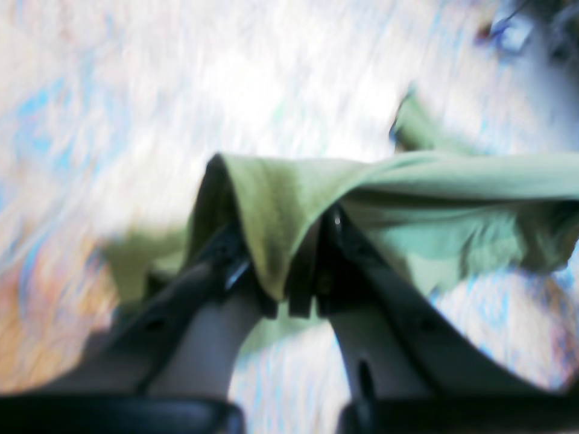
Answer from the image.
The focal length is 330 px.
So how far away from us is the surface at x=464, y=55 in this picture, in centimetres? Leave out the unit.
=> 74.1
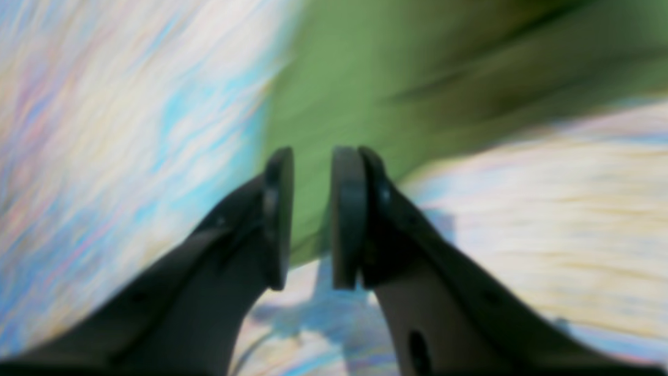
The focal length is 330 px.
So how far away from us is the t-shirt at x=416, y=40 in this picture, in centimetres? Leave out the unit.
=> 18.9
